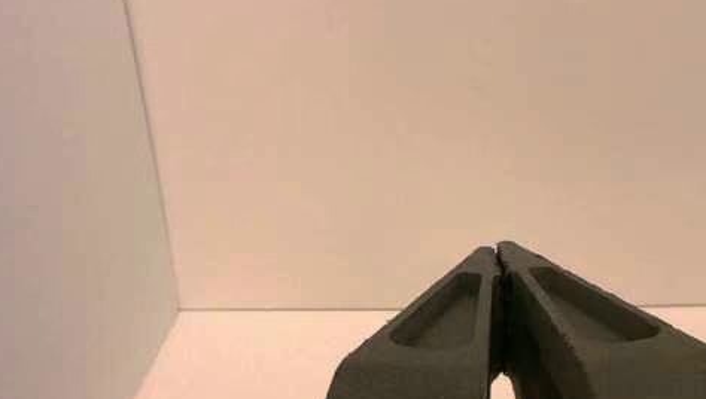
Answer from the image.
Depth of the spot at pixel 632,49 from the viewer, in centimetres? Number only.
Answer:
50.9
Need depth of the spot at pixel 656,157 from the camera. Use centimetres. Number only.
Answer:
55.1
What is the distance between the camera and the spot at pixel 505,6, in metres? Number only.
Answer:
0.507
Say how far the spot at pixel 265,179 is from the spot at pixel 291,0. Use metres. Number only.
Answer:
0.165
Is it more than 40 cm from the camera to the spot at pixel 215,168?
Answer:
yes
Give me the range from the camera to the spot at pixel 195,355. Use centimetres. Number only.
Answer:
62.9
